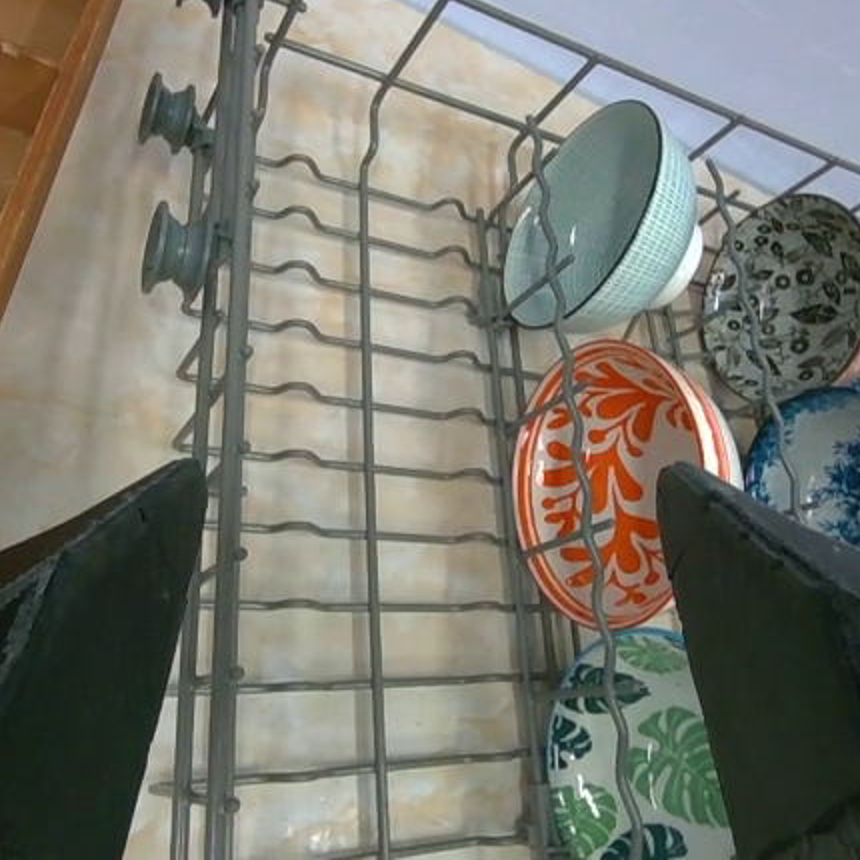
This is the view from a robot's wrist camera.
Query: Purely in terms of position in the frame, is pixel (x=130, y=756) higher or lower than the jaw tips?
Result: Lower.
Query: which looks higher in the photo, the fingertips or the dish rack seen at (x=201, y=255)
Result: The dish rack seen at (x=201, y=255).
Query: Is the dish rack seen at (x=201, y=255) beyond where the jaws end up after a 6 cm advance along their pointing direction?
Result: Yes.
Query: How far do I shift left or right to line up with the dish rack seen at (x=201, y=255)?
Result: 2.8 in to the left.
